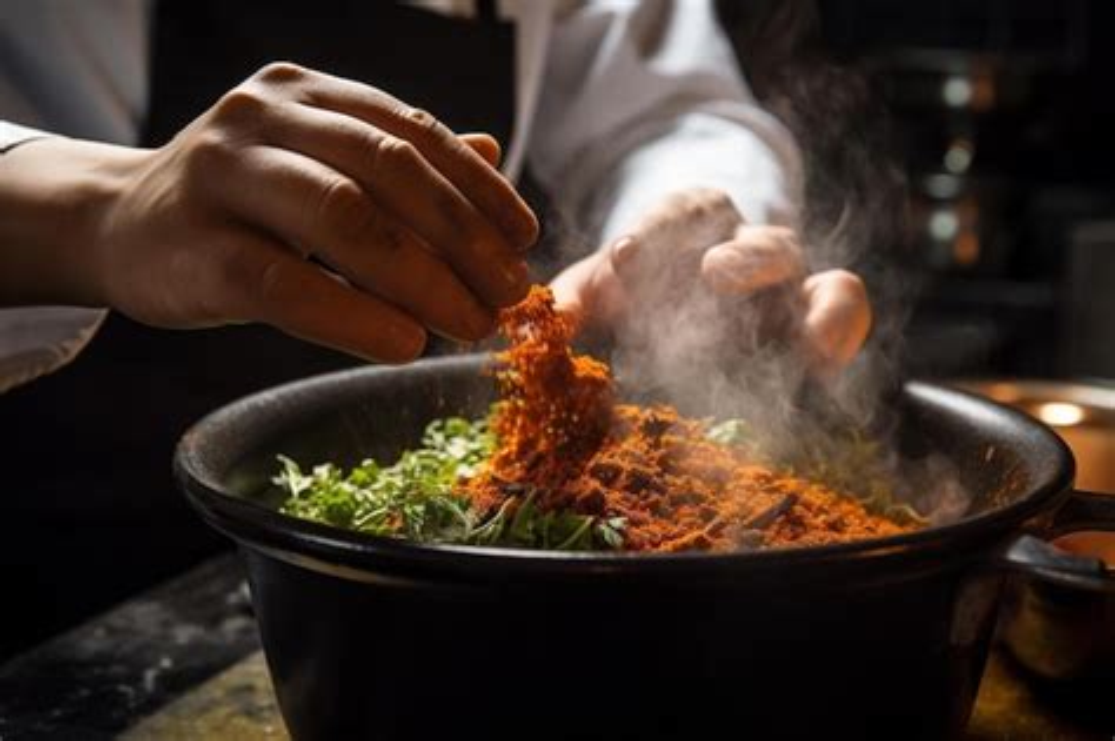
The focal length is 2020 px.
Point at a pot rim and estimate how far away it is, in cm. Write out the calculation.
Position in the image: (584, 561)
Edges: (189, 497), (1057, 504)
Size in pixels = sqrt((1057 - 189)**2 + (504 - 497)**2) = 868 px
Actual size ~ 27.0 cm
Distance = focal length * actual size / size in pixels = 2020 * 27.0 / 868 = 62.8 cm
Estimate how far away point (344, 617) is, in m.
0.64
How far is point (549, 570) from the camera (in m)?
0.60
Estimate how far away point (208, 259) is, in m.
0.65
